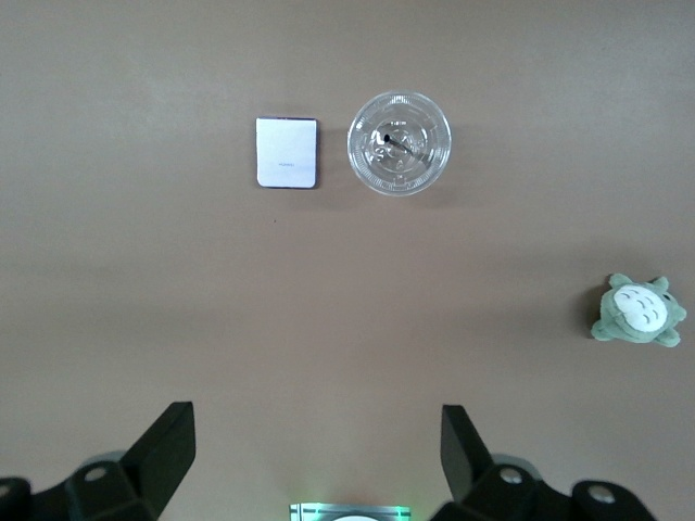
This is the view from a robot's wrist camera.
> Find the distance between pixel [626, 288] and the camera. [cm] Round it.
53 cm.
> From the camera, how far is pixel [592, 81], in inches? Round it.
I'd say 20 in.
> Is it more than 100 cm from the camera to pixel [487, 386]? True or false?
false
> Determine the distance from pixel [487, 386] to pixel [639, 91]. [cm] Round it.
Close to 44 cm.
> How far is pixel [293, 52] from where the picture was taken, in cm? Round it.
Around 52 cm.
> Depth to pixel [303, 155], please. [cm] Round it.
Maybe 54 cm.
